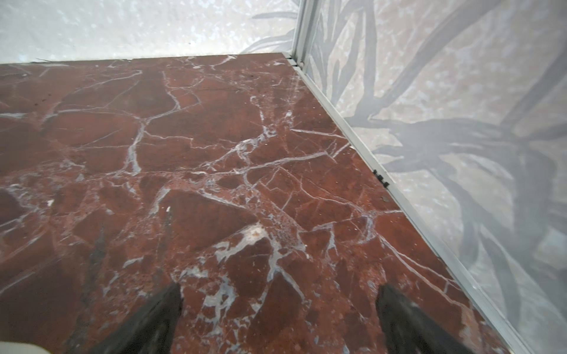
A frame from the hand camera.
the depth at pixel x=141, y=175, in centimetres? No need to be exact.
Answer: approx. 21 cm
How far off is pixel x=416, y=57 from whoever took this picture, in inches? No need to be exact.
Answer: approx. 10 in
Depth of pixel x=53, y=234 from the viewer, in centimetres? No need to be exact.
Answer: approx. 17 cm
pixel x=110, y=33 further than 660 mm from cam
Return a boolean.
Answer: false
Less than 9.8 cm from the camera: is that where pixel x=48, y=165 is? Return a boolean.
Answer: false
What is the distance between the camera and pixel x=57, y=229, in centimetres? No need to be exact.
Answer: approx. 17 cm
